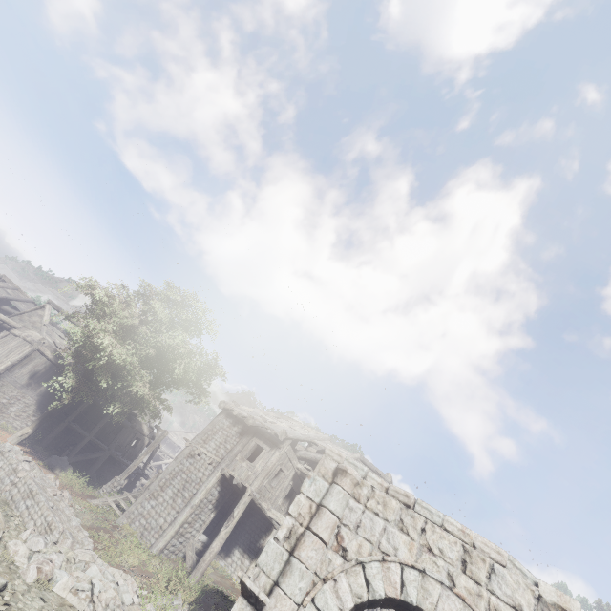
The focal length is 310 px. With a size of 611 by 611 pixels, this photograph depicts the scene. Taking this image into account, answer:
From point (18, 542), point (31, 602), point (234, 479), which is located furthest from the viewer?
point (234, 479)

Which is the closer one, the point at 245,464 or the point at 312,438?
the point at 245,464

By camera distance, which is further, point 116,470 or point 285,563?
point 116,470

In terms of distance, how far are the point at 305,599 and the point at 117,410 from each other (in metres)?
15.8

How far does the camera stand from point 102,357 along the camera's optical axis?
50.1 ft

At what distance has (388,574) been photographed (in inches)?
279

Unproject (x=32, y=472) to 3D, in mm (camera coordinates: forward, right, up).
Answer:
(13062, -11654, -7123)

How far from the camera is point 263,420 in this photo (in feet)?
60.5

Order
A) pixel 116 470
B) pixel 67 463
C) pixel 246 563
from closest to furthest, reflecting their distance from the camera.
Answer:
1. pixel 246 563
2. pixel 67 463
3. pixel 116 470

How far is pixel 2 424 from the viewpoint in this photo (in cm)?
2094

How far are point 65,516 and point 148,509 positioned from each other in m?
4.84

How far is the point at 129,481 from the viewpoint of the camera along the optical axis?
39.2m

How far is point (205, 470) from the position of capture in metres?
16.6

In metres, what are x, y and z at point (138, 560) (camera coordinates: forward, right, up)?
(11.82, -6.45, -9.88)

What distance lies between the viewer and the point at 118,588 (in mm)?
8758

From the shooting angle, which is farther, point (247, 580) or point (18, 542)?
point (18, 542)

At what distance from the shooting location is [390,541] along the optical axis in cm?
756

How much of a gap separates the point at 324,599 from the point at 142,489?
16.1m

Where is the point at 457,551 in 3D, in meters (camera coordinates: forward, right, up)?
(7.28, 3.63, -5.86)

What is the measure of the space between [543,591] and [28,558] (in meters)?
12.6

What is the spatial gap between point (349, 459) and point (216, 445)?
11.4m

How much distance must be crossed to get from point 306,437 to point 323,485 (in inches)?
406

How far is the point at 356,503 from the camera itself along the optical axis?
325 inches
